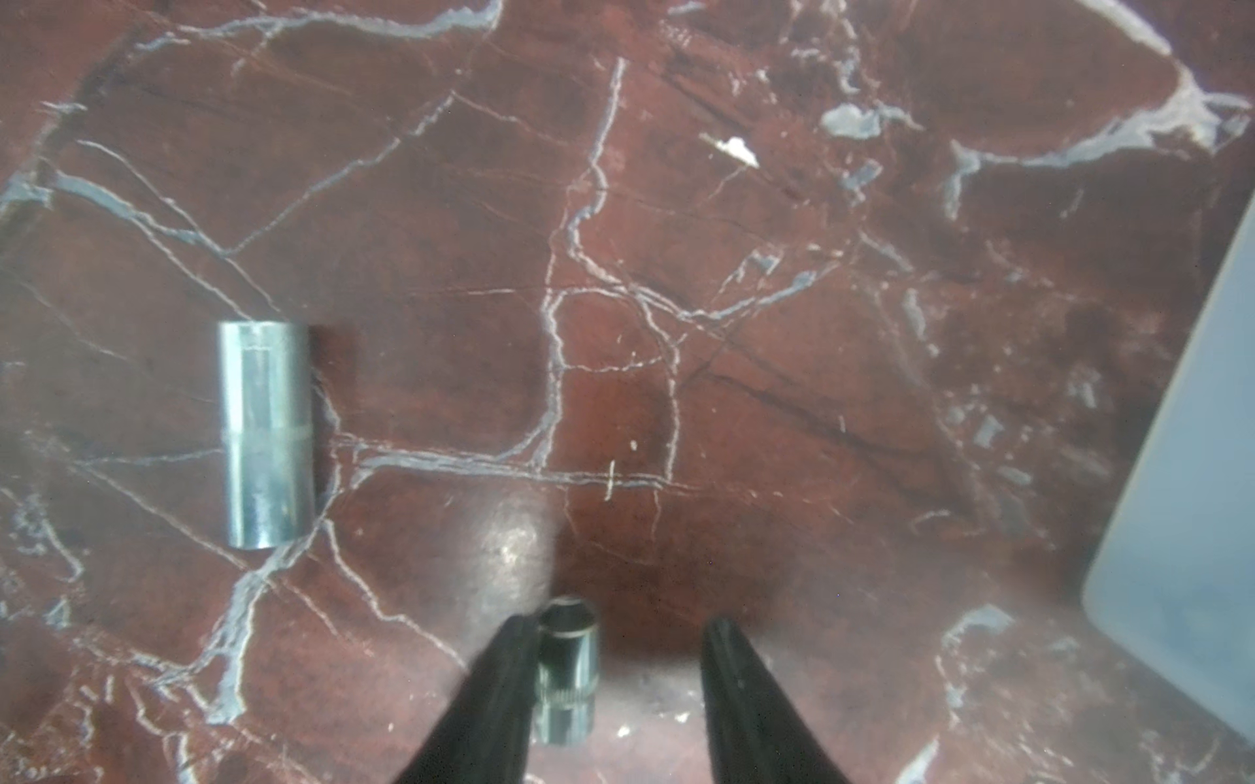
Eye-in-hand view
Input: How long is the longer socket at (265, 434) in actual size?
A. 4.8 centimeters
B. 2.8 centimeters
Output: A
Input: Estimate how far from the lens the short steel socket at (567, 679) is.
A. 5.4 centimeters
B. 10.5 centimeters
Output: B
